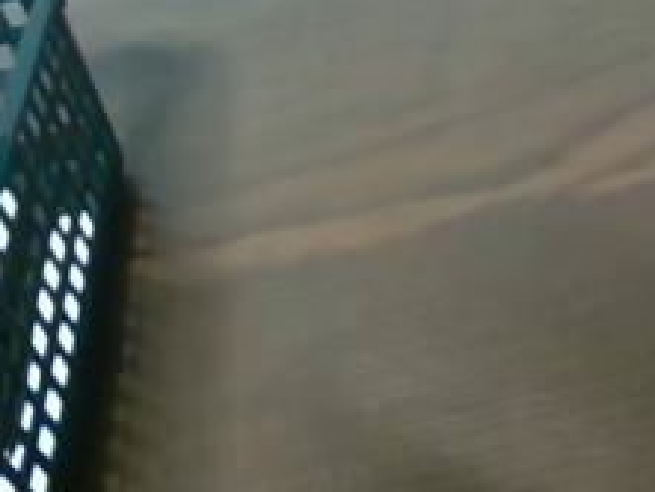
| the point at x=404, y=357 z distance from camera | 279mm. |
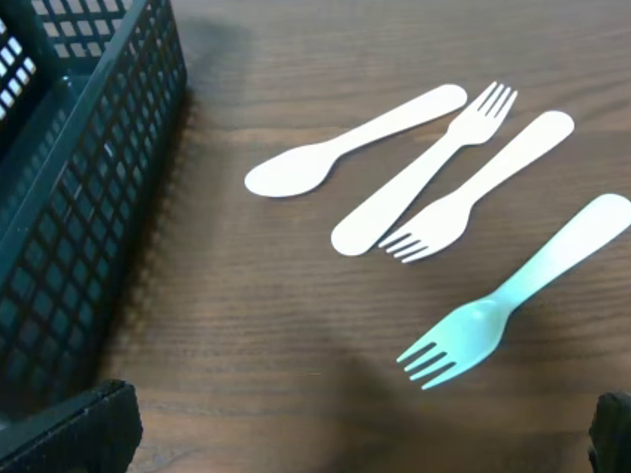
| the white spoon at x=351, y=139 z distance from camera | 308mm. |
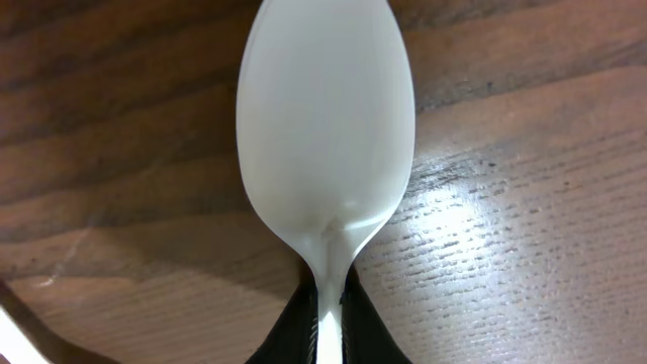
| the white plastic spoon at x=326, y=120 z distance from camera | 67mm. |
